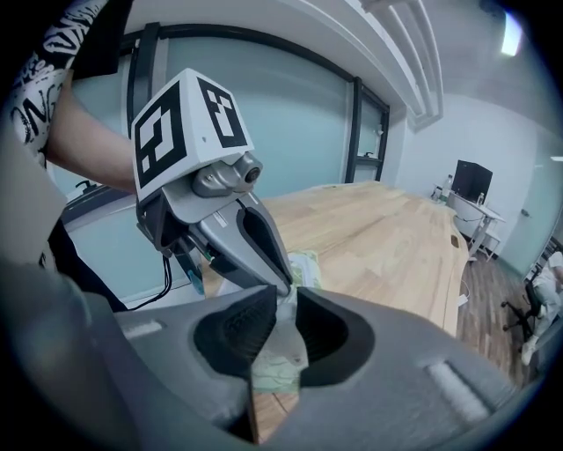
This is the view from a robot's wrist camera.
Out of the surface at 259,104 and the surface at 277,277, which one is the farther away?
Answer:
Probably the surface at 259,104.
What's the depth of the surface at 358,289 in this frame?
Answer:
The camera is 19.6 centimeters from the surface at 358,289.
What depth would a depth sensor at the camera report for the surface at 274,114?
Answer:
Around 77.8 centimeters.
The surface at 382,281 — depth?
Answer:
Roughly 20.3 centimeters.
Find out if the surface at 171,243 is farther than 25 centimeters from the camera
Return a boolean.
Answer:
False
